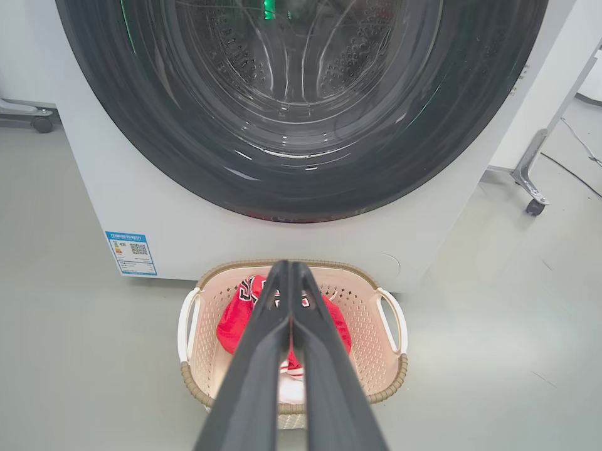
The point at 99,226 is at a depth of 66 cm.
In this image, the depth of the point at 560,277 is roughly 77 cm.
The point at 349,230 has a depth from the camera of 50 cm.
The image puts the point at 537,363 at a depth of 57 cm.
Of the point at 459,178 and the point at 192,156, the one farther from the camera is the point at 459,178.
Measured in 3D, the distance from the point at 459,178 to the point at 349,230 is 18 cm.
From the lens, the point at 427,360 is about 55 cm away.
